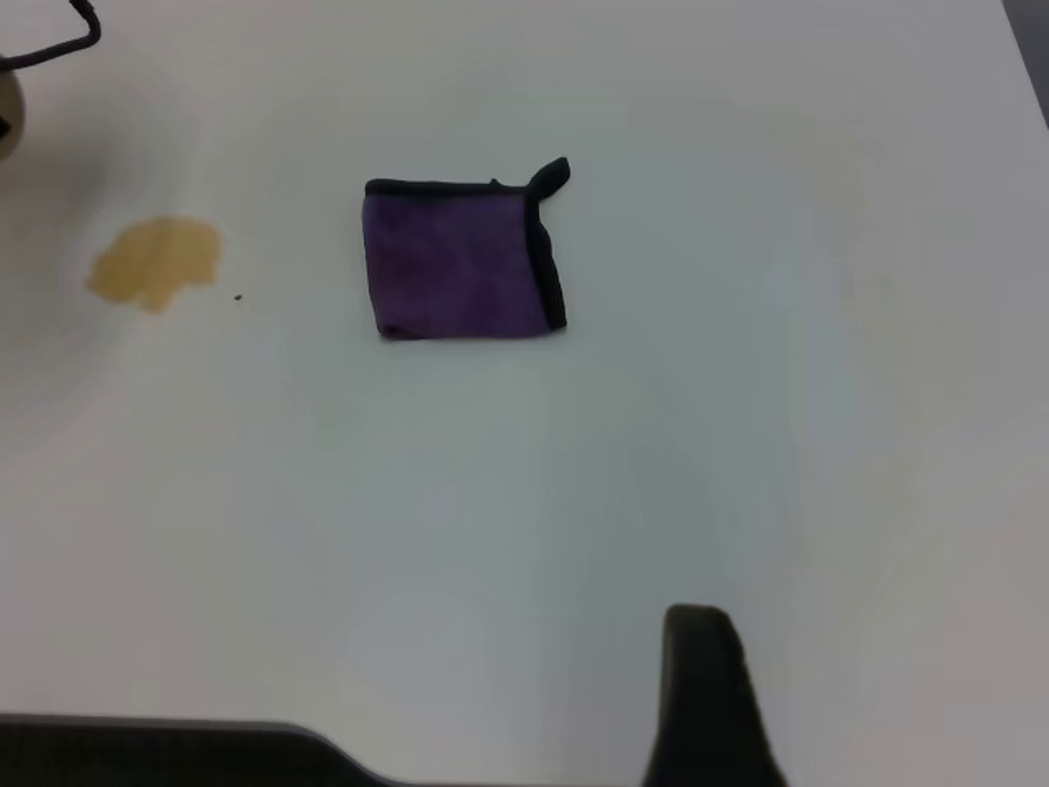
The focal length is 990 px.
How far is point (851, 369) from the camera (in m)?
0.572
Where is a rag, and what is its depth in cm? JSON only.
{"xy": [464, 264], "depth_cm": 59.6}
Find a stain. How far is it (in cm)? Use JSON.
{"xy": [153, 264], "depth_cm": 60.5}
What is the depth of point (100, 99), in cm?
68.0
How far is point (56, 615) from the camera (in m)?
0.489
